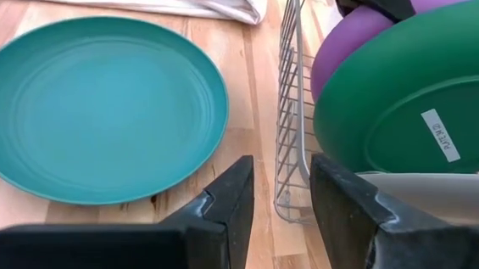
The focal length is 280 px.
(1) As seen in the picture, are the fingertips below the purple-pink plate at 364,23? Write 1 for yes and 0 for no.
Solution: 1
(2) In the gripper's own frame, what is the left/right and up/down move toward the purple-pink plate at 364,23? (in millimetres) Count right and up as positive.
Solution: 90, 58
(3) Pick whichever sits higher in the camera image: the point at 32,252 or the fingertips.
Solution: the fingertips
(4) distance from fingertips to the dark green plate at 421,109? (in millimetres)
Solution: 178
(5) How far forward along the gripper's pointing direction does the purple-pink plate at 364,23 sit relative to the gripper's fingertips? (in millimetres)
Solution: 176
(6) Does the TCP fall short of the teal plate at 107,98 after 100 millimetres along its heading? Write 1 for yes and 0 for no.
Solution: 1
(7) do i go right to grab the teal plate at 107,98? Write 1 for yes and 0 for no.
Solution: 0
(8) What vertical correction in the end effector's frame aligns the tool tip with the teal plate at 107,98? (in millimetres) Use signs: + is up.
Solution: -27
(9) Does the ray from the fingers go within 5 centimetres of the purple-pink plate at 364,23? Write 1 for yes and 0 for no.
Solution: 0
